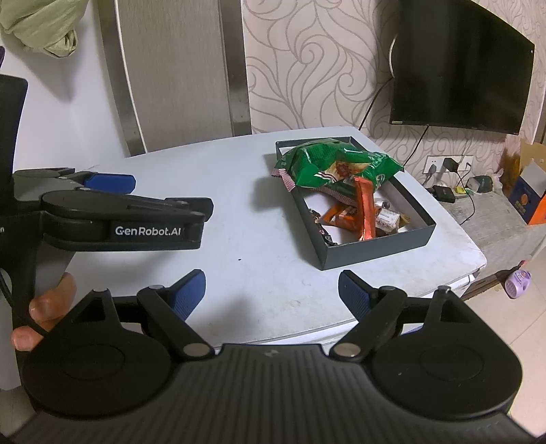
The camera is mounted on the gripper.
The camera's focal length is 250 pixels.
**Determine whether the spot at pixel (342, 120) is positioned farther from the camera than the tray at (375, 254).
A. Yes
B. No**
A

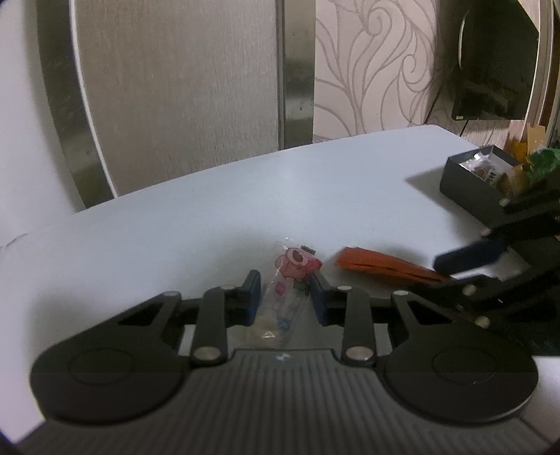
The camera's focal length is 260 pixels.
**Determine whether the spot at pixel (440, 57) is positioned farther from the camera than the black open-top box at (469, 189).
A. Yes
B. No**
A

